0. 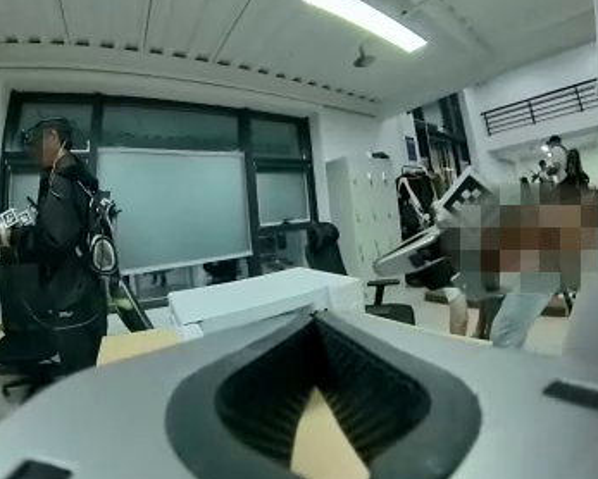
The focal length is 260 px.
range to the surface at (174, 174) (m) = 2.45
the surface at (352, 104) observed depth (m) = 3.05
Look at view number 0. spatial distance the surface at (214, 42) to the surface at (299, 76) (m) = 1.01
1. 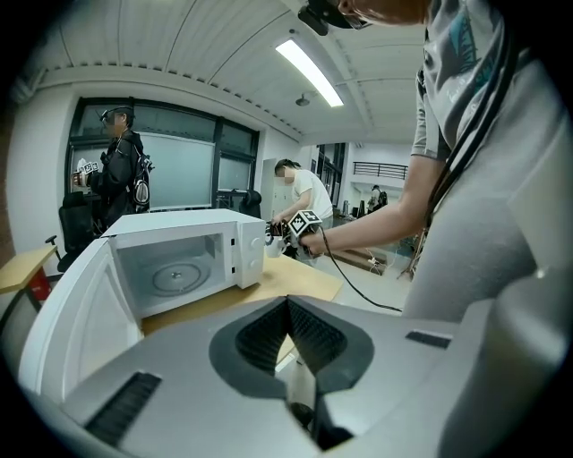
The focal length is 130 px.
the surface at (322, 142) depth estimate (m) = 2.97
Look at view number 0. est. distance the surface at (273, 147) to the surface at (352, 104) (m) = 1.21
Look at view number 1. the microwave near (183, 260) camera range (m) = 0.49
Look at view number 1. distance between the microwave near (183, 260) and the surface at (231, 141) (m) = 2.72
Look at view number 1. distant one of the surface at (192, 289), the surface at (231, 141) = surface at (231, 141)
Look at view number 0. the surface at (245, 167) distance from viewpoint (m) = 2.86
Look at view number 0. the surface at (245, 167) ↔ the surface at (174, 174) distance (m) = 0.79
